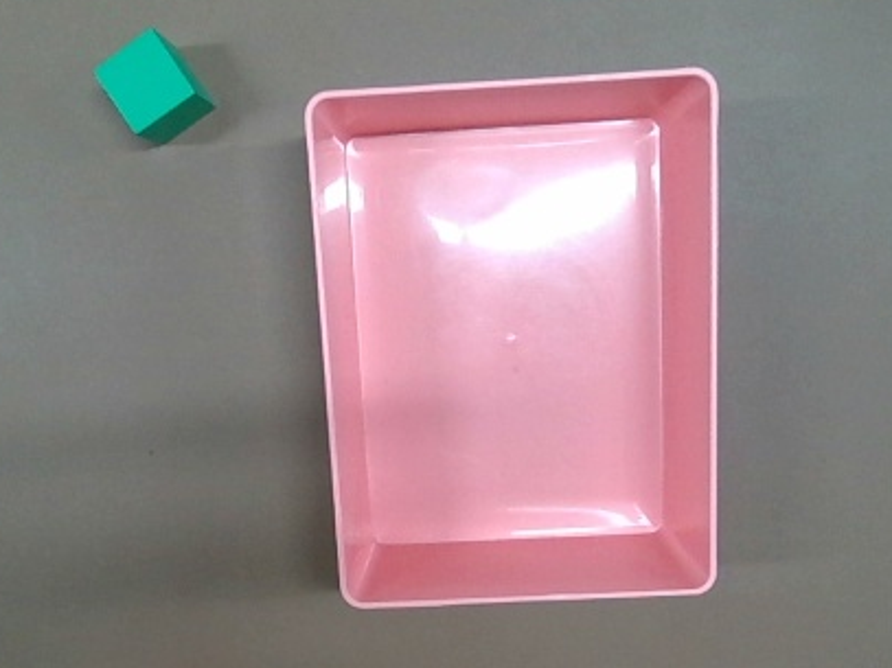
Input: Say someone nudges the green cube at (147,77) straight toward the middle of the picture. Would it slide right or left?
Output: right
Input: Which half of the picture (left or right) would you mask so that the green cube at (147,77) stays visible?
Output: right
